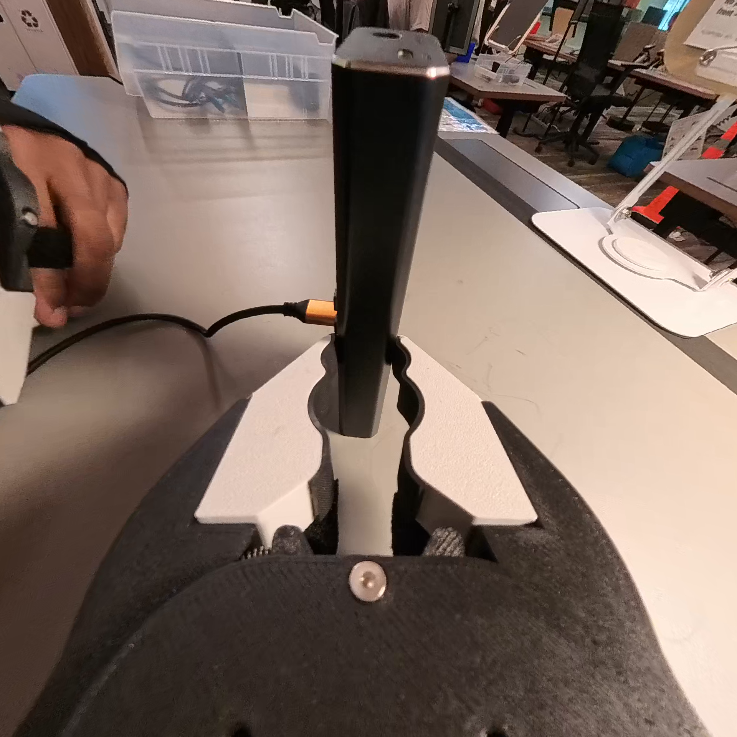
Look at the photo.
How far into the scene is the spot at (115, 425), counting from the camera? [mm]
176
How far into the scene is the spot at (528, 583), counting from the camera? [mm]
51
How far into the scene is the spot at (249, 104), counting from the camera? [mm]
471
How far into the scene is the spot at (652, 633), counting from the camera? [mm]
49
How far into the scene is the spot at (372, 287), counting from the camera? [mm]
102
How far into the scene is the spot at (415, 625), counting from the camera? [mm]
46
